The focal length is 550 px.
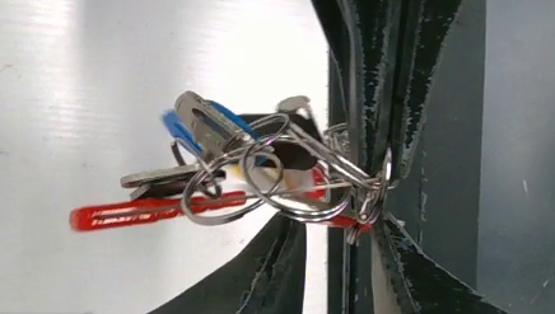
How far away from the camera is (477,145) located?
1.595 ft

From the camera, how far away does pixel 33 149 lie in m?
0.353

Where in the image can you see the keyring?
(270,179)

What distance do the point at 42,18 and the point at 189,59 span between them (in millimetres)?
91

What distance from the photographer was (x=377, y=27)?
108mm

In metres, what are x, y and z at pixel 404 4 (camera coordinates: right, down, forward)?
(0.025, -0.030, 0.106)

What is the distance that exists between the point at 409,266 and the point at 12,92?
0.313 metres

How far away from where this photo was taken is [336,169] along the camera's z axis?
4.97 inches

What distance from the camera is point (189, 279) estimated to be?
393mm

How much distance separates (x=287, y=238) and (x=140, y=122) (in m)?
0.275

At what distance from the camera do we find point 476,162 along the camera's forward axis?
0.486 metres

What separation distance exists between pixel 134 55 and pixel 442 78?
25.3 cm

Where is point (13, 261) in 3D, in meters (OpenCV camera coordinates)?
(-0.157, 0.063, 0.352)

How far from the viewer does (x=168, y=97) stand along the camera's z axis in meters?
0.382

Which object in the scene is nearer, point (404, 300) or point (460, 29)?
point (404, 300)

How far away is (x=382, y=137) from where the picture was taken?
0.124 m

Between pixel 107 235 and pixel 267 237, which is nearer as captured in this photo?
pixel 267 237
